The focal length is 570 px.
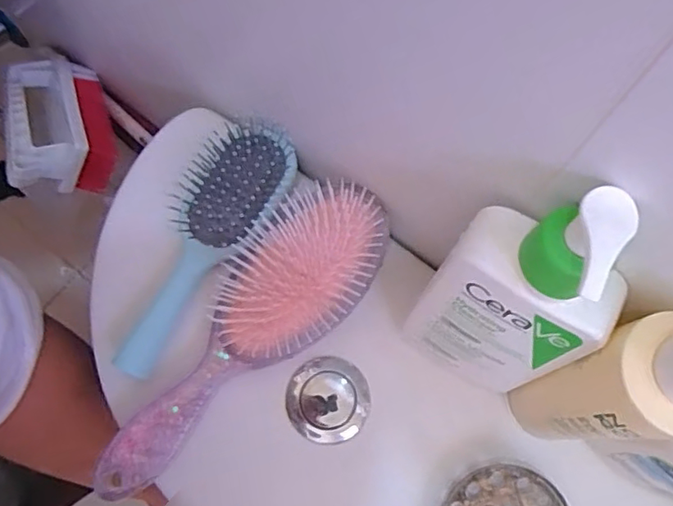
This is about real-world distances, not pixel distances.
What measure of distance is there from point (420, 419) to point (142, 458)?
0.157 metres

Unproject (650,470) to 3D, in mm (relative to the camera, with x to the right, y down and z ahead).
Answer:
(161, 111, 283)

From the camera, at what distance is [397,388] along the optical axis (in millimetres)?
334

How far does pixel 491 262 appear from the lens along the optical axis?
22.2cm

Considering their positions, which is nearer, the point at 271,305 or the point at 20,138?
the point at 271,305

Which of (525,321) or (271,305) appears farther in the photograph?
(271,305)

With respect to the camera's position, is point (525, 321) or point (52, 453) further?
point (52, 453)

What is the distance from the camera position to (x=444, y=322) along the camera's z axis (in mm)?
279

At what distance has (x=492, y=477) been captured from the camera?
304 mm

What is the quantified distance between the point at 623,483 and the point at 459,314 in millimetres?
151

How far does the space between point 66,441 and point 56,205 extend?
0.875 meters

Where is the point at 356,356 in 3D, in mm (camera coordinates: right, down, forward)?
(12, 62, 338)

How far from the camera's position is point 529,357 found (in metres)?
0.258

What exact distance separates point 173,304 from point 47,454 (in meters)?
0.160

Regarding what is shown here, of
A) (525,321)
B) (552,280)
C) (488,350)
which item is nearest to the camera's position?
(552,280)

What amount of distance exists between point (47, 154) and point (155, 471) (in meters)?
0.309

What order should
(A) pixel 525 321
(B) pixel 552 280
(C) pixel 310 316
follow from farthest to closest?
1. (C) pixel 310 316
2. (A) pixel 525 321
3. (B) pixel 552 280

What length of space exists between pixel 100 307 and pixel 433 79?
0.350 metres

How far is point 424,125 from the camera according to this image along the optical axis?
565mm

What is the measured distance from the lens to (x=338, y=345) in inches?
13.29

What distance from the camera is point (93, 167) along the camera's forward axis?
20.69 inches

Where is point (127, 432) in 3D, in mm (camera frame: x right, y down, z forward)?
(-115, 99, 316)

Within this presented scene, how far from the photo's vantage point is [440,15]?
0.468 metres
